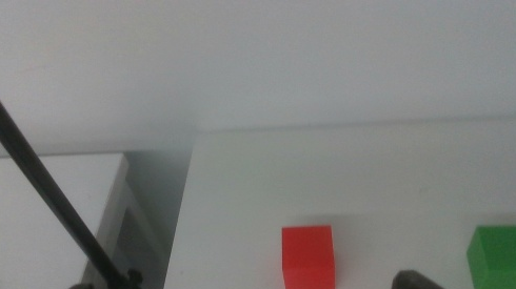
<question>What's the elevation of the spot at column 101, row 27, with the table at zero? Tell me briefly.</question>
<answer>It's 16.5 centimetres up.</answer>
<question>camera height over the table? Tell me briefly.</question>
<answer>The camera is at 44.2 centimetres.</answer>
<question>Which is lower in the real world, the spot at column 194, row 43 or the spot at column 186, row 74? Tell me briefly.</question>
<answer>It's the spot at column 186, row 74.</answer>
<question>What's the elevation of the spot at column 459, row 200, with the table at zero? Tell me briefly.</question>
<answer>It's 0.0 centimetres up.</answer>
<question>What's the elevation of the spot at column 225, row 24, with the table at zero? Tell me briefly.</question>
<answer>Its height is 15.0 centimetres.</answer>
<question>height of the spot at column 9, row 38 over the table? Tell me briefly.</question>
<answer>It's 16.5 centimetres up.</answer>
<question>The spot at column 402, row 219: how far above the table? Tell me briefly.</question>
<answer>It's 0.0 centimetres up.</answer>
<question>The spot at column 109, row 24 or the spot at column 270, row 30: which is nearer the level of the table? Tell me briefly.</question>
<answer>It's the spot at column 270, row 30.</answer>
